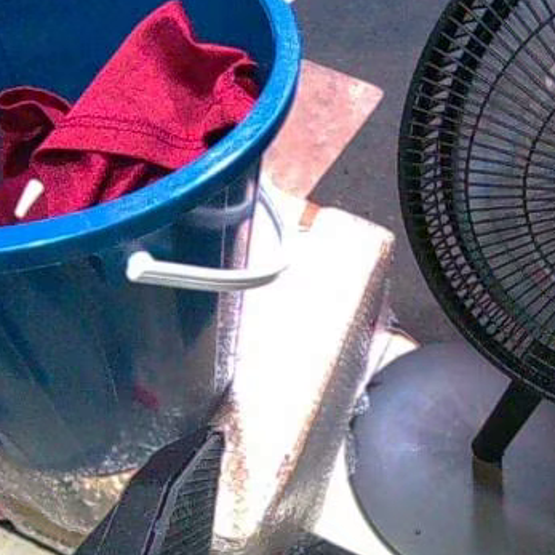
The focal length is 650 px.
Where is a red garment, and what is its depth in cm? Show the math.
Pixel: (170, 93)
Endpoints: (3, 177), (238, 50)
Apparent size = sqrt((238 - 3)^2 + (177 - 50)^2) = 267 px
Physical size: about 16.9 cm
Distance from the camera = focal length * physical size / apparent size = 650 * 16.9 / 267 = 41.1 cm
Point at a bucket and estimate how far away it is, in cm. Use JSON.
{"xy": [74, 335], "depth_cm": 32.9}
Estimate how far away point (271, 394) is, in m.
0.575
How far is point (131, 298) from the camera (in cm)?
31.8
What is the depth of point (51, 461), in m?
0.500
